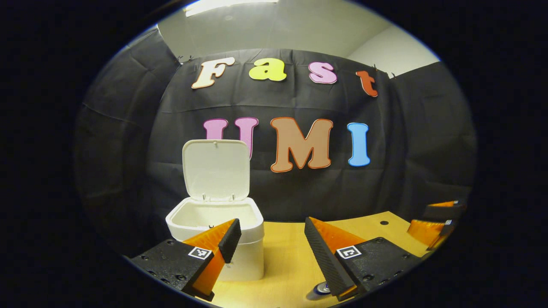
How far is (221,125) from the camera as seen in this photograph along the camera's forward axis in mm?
674

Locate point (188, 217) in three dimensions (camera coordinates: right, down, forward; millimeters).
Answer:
(-225, 186, 266)

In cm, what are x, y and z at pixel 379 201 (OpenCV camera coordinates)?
(64.3, 31.8, 59.3)

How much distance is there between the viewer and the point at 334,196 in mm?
689

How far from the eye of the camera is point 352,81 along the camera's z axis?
25.05 inches

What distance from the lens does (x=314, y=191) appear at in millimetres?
694

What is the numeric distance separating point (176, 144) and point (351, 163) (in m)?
1.026

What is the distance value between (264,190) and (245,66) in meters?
0.875

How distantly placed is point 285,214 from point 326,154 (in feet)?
1.442

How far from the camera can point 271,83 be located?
681 mm

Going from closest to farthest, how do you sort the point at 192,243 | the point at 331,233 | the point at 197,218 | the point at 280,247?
the point at 192,243 < the point at 331,233 < the point at 197,218 < the point at 280,247

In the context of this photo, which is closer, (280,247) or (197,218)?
(197,218)

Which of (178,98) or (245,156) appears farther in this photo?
(178,98)

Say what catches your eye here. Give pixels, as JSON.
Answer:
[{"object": "pop can", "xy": [320, 289]}, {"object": "white desktop bin", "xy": [248, 262]}]

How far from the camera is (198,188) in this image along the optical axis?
33.3cm

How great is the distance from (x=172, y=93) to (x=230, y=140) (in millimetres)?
820

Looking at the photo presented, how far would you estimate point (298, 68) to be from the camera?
68.0 cm

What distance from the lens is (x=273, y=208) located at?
0.693m
